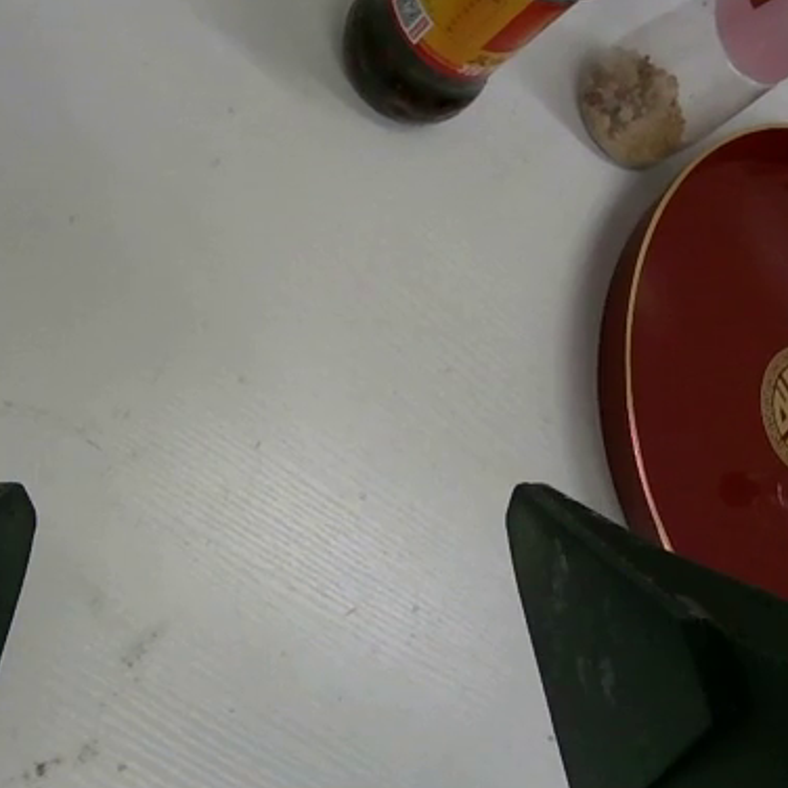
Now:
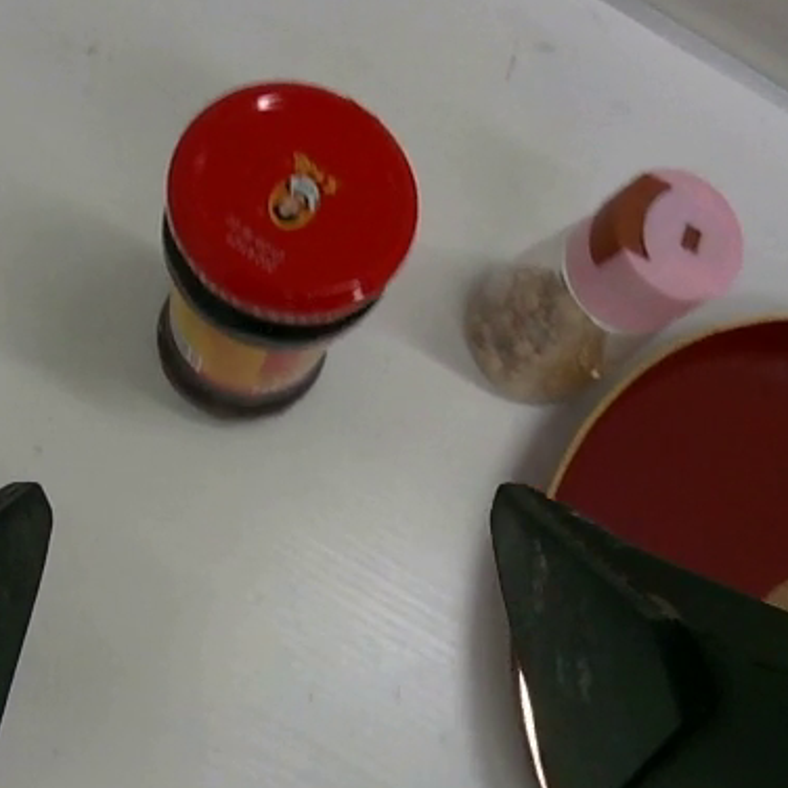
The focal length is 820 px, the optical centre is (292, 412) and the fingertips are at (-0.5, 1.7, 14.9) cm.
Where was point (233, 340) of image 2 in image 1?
out of view
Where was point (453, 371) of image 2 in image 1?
[565, 126]
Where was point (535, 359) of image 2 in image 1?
[631, 126]
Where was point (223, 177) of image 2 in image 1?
out of view
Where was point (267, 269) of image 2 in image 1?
out of view
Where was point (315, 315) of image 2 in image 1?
out of view
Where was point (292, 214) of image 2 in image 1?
out of view
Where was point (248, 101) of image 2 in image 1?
out of view
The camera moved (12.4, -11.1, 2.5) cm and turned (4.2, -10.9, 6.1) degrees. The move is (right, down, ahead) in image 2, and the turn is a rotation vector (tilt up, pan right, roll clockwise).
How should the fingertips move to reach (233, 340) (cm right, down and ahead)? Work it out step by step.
Same point in image 1: out of view, so can't triangulate
Depth ≈ 23.6 cm
Right of the camera = (x − centre x) × depth / focal length = (233 − 292) × 23.6 / 820 = -1.7 cm
Down from the camera = (y − centre y) × depth / focal length = (340 − 412) × 23.6 / 820 = -2.1 cm
From the fingertips = (right, down, depth) − fingertips = (-1.7, -2.1, 23.6) − (-0.5, 1.7, 14.9) = (-1.2, -3.8, 8.7) cm
Is that point where the fingertips would close? no
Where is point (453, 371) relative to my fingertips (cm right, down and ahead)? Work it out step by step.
Same point in image 1: (565, 126)
Lens distortion: small
Corrected for the turn = (565, 126) rotated by (-4.2, 10.9, -6.1) degrees = (710, 134)
Parallax in x = 710 − 453 = 257 px
Pixels from centre = 710 − 292 = 418 px
Depth = (focal length × move right − pixels from centre × move ahead) / parallax = (820 × 12.4 − 418 × 2.5) / 257 = (10168 − 1045) / 257 = 9123 / 257 = 35.5 cm
Right of the camera = (x − centre x) × depth / focal length = (453 − 292) × 35.5 / 820 = 7.0 cm
Down from the camera = (y − centre y) × depth / focal length = (371 − 412) × 35.5 / 820 = -1.8 cm
From the fingertips = (right, down, depth) − fingertips = (7.0, -1.8, 35.5) − (-0.5, 1.7, 14.9) = (7.5, -3.5, 20.6) cm
Is that point where the fingertips would close? no
